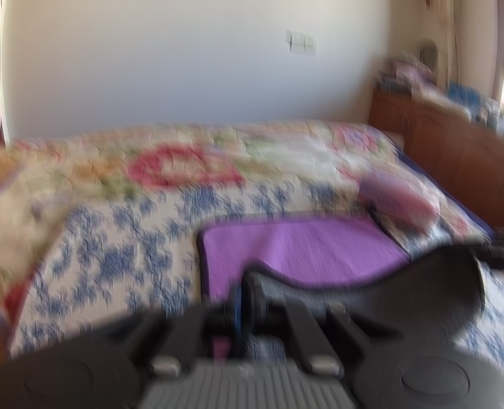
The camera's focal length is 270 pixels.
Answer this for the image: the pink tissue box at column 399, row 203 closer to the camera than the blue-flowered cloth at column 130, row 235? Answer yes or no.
No.
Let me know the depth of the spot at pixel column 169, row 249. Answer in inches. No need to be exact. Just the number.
12
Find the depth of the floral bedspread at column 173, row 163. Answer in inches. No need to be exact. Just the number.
24
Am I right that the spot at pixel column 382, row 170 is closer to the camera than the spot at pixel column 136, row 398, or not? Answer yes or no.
No.
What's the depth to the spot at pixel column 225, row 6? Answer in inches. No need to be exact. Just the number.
47
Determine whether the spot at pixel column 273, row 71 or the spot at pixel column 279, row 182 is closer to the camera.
spot at pixel column 279, row 182
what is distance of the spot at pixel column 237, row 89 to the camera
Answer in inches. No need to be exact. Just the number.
57
